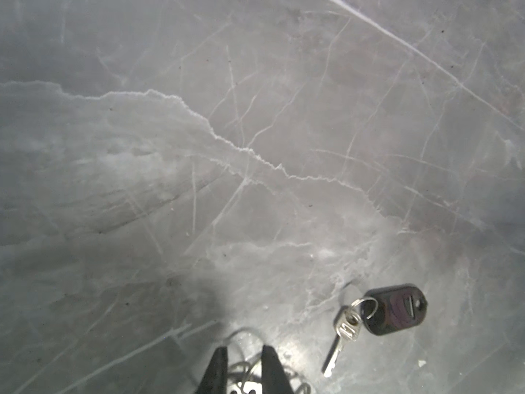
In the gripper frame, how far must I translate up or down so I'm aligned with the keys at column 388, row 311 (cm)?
Down 2.1 centimetres.
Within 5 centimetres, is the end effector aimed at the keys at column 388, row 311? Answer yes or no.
No.
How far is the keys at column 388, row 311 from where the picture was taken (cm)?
14.4 centimetres.
